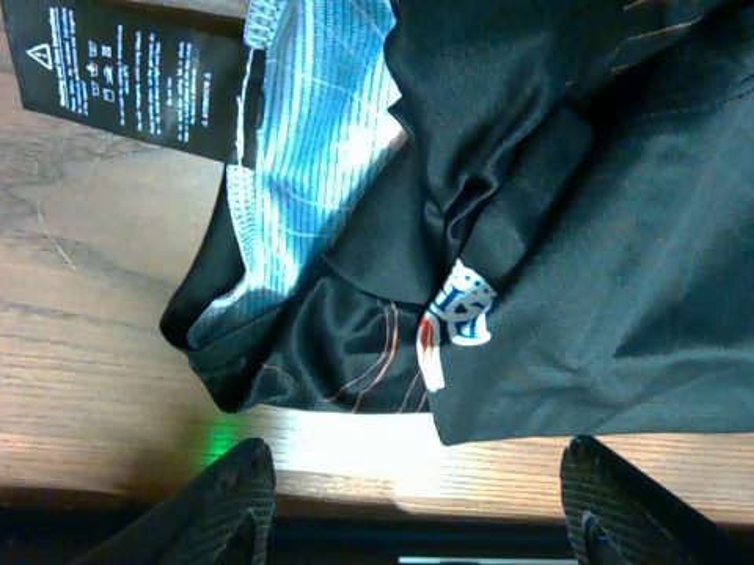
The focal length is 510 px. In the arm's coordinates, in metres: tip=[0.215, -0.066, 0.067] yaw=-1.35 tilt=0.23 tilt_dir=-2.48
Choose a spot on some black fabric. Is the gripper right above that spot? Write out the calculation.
Black fabric: at (671, 196)
Where the gripper would land: (393, 254)
Gap right in the image ≈ 0.075 m
Gap up in the image ≈ 0.020 m
Image right, in the arm's axes = (cos(yaw), sin(yaw)) = (cos(-1.35), sin(-1.35)) = (0.219, -0.976)
Image up, in the arm's axes = (-sin(yaw), cos(yaw)) = (0.976, 0.219)
Move = gap right × image right + gap up × image up = 0.075 × (0.219, -0.976) + 0.020 × (0.976, 0.219) = (0.036, -0.069) m
New position = tip + move = (0.215, -0.066) + (0.036, -0.069) = (0.251, -0.135) m
Length of the move = √(0.036² + (-0.069)²) = 0.078 m
Lined up (within 0.02 m)? 0.078 ≥ 0.02, so no
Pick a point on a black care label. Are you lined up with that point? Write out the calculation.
Black care label: at (126, 72)
Where the gripper would land: (393, 254)
Gap right in the image ≈ -0.064 m
Gap up in the image ≈ 0.050 m
Image right, in the arm's axes = (cos(yaw), sin(yaw)) = (cos(-1.35), sin(-1.35)) = (0.219, -0.976)
Image up, in the arm's axes = (-sin(yaw), cos(yaw)) = (0.976, 0.219)
Move = gap right × image right + gap up × image up = -0.064 × (0.219, -0.976) + 0.050 × (0.976, 0.219) = (0.035, 0.073) m
New position = tip + move = (0.215, -0.066) + (0.035, 0.073) = (0.250, 0.007) m
Length of the move = √(0.035² + 0.073²) = 0.081 m
Lined up (within 0.02 m)? 0.081 ≥ 0.02, so no
